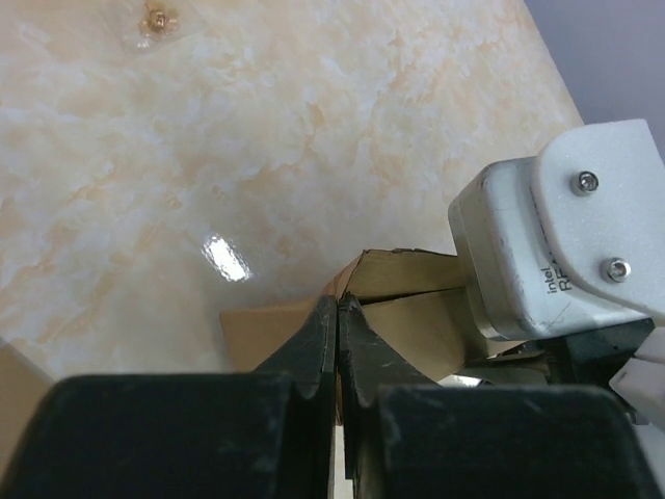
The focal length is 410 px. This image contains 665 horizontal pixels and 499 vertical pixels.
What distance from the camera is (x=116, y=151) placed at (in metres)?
0.237

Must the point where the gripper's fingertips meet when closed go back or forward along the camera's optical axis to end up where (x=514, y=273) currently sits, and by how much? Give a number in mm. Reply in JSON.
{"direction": "back", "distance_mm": 62}

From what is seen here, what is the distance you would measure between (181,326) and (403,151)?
0.242 meters

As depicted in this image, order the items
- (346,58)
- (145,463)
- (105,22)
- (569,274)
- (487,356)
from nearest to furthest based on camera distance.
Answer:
1. (145,463)
2. (569,274)
3. (487,356)
4. (105,22)
5. (346,58)

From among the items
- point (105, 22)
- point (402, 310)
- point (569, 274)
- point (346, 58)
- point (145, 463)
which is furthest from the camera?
point (346, 58)

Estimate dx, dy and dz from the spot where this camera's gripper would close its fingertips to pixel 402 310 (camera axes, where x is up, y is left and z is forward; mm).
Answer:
(-9, -29, 39)

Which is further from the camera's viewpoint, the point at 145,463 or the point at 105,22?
the point at 105,22

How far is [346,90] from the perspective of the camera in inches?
13.54

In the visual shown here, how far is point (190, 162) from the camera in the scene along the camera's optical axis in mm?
260

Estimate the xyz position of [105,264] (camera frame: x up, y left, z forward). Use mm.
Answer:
(-8, 129, 223)

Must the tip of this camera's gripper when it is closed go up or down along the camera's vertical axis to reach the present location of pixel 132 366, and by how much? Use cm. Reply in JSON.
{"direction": "down", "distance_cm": 4.5}

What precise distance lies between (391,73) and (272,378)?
38.9 centimetres

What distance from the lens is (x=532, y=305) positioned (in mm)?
85

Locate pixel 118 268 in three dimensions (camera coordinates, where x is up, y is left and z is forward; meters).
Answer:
(-0.010, 0.123, 0.227)

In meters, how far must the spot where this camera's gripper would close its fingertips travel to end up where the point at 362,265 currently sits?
0.020

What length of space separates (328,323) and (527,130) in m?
0.482

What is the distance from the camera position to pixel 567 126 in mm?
557

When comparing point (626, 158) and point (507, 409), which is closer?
point (507, 409)

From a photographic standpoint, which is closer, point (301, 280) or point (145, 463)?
point (145, 463)

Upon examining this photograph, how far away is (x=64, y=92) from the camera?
8.94 inches

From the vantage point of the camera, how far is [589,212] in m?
0.087

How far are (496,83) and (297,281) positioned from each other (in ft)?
1.177

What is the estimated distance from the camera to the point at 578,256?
0.084 meters

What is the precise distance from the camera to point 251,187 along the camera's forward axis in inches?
11.04

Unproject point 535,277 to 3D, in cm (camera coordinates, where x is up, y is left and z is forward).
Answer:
(-0.6, -4.2, 8.7)

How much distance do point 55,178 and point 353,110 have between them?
22.4 cm

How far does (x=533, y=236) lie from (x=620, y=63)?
655 mm
